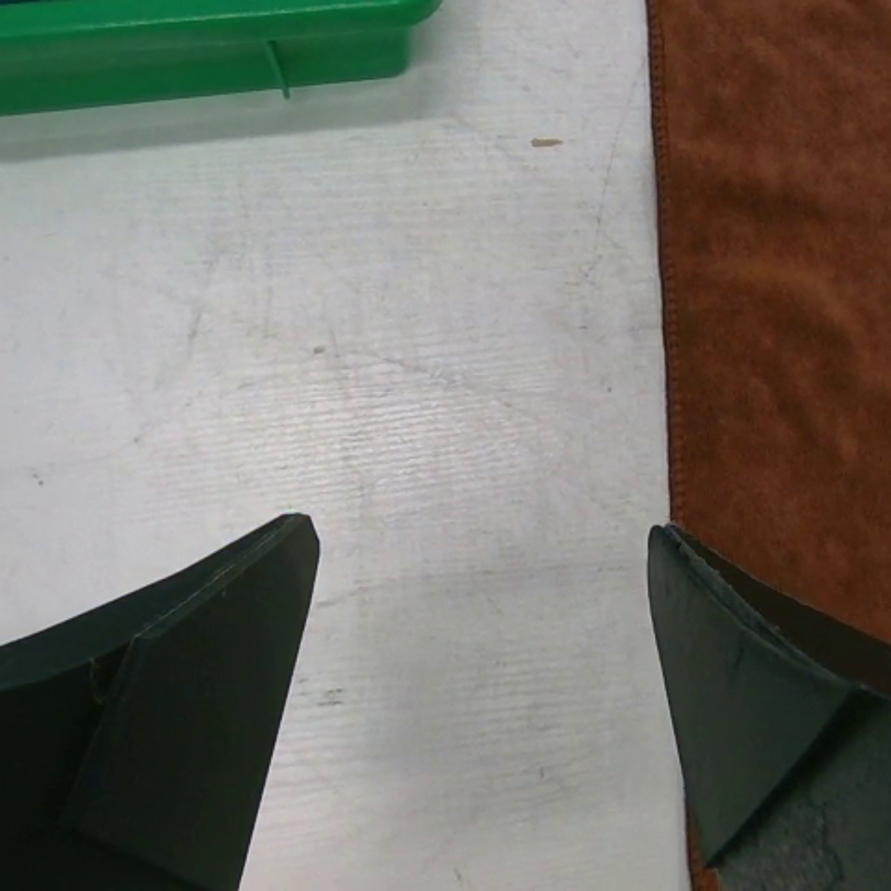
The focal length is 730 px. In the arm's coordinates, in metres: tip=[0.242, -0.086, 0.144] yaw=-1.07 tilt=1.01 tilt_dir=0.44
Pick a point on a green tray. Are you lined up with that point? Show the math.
Green tray: at (43, 54)
Where the gripper would land, going straight down: (464, 538)
Offset right in the image ~ -0.136 m
Offset up in the image ~ 0.150 m
Image right, in the arm's axes = (cos(yaw), sin(yaw)) = (cos(-1.07), sin(-1.07)) = (0.480, -0.877)
Image up, in the arm's axes = (-sin(yaw), cos(yaw)) = (0.877, 0.480)
Move = offset right * image right + offset up * image up = -0.136 * (0.480, -0.877) + 0.150 * (0.877, 0.480) = (0.066, 0.191) m
New position = tip + move = (0.242, -0.086) + (0.066, 0.191) = (0.308, 0.105) m
Length of the move = sqrt(0.066**2 + 0.191**2) = 0.202 m
Lined up (within 0.02 m)? 0.202 >= 0.02, so no
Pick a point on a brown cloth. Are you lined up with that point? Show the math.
Brown cloth: at (880, 166)
Where the gripper would land, going straight down: (464, 538)
Offset right in the image ~ 0.169 m
Offset up in the image ~ 0.153 m
Image right, in the arm's axes = (cos(yaw), sin(yaw)) = (cos(-1.07), sin(-1.07)) = (0.480, -0.877)
Image up, in the arm's axes = (-sin(yaw), cos(yaw)) = (0.877, 0.480)
Move = offset right * image right + offset up * image up = 0.169 * (0.480, -0.877) + 0.153 * (0.877, 0.480) = (0.215, -0.075) m
New position = tip + move = (0.242, -0.086) + (0.215, -0.075) = (0.457, -0.161) m
Length of the move = sqrt(0.215**2 + (-0.075)**2) = 0.228 m
Lined up (within 0.02 m)? 0.228 >= 0.02, so no
